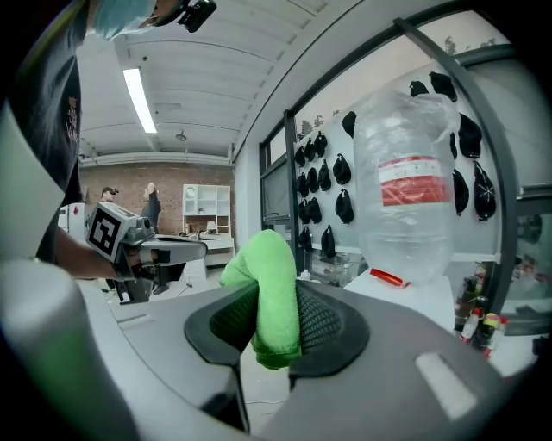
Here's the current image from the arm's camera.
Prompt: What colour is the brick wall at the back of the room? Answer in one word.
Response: Brown

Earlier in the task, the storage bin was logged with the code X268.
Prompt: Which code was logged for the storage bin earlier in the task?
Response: X268

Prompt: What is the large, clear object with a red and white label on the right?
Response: A large plastic bottle

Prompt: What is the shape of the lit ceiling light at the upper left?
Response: A long, thin rectangle

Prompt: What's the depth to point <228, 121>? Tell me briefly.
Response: The photo places point <228, 121> at a depth of 1.93 m.

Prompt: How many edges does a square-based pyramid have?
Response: Eight edges

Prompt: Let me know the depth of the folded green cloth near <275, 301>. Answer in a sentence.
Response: The z-distance from the camera to the folded green cloth near <275, 301> is 0.08 m.

